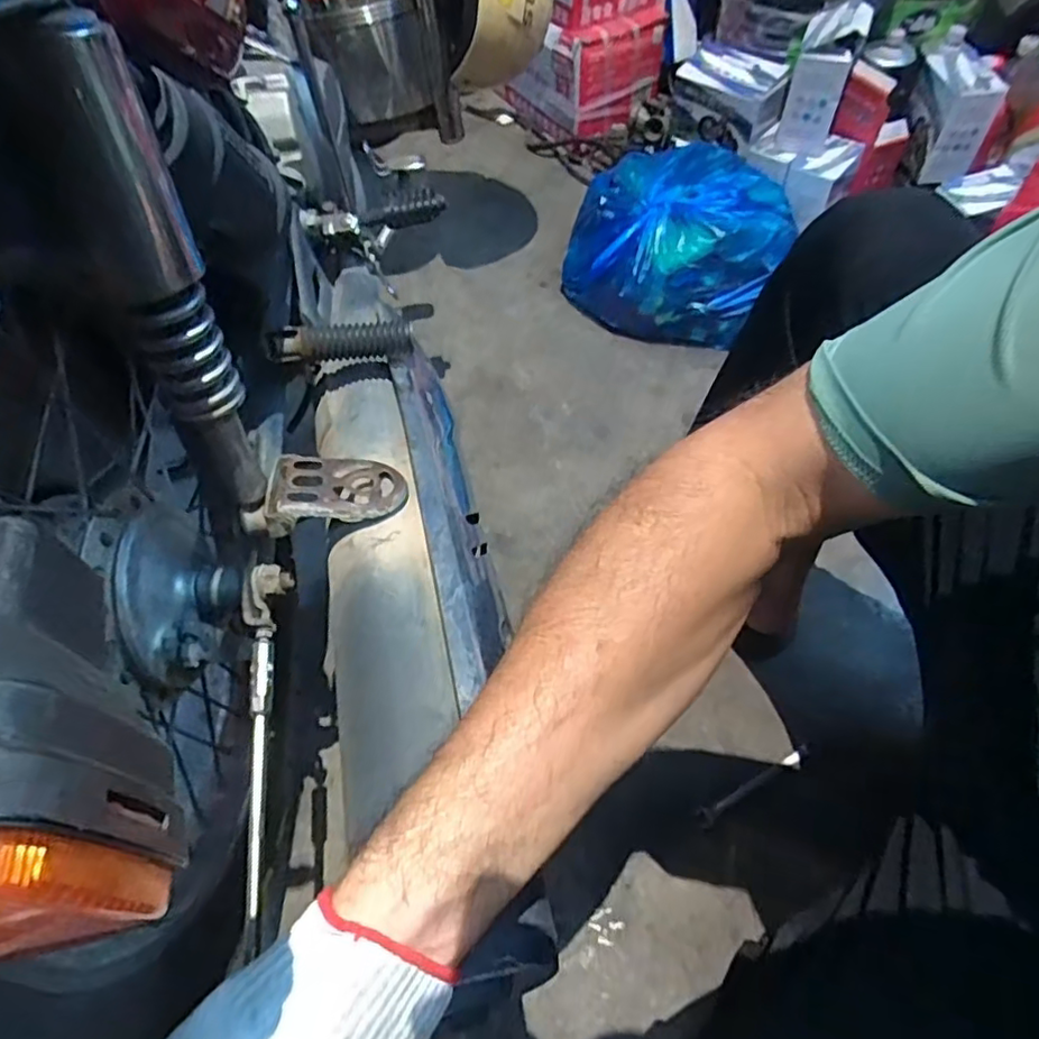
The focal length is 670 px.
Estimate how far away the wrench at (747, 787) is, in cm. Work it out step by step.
Opposite edges: (698, 822), (808, 752)
True span across the view ≈ 13.6 cm
Span in pixels = √((808 − 698)² + (822 − 752)²) = 130 px
Distance from the camera = focal length × true span ÷ span in pixels = 670 × 13.6 ÷ 130 = 70.1 cm
